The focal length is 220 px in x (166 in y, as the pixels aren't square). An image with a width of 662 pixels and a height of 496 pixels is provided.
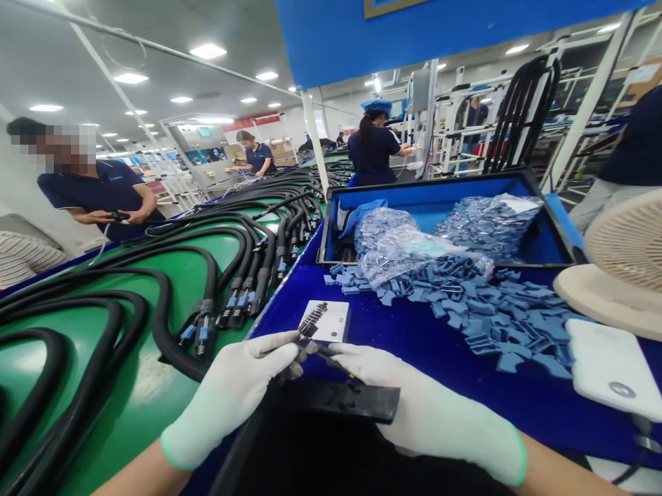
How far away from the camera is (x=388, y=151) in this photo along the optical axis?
1.96m

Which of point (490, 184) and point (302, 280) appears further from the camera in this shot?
point (490, 184)

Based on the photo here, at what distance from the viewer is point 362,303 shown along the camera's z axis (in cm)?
50.6

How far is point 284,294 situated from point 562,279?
0.61 meters

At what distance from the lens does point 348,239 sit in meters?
0.79

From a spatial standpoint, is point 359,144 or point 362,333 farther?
point 359,144

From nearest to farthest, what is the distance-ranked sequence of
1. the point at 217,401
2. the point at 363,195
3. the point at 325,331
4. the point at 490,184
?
1. the point at 217,401
2. the point at 325,331
3. the point at 490,184
4. the point at 363,195

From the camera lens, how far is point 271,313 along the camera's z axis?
526 millimetres

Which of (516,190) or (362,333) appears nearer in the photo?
(362,333)

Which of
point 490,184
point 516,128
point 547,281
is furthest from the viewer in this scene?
point 516,128

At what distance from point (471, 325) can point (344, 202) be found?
2.362 ft

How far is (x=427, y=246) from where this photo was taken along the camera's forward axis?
1.892ft

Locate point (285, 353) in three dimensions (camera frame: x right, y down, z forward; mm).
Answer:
(-57, 173, 265)

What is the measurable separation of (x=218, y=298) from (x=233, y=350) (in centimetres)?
45.8

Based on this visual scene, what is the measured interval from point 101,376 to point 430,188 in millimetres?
1151

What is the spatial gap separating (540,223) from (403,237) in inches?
15.63

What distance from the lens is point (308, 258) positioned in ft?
2.44

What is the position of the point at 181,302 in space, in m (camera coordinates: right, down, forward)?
(-0.511, 0.246, 0.714)

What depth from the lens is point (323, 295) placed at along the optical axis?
0.54 meters

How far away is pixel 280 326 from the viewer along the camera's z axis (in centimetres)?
47.7

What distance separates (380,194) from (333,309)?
694 mm

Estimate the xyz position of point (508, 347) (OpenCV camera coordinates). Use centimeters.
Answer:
(28.5, 21.3, 36.2)

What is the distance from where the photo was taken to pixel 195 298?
2.342ft
